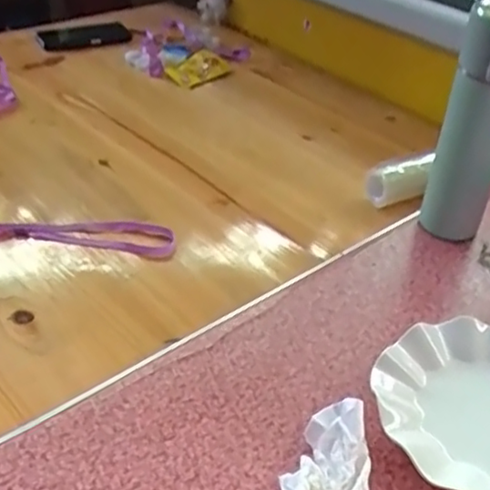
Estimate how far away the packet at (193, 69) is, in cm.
103.9
